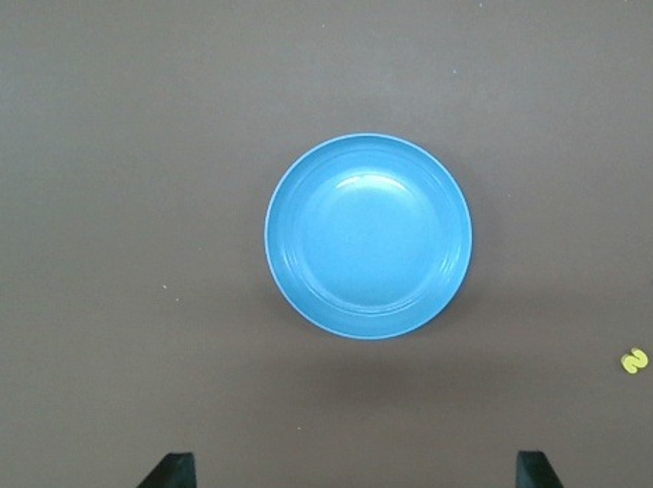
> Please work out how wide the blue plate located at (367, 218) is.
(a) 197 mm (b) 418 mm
a
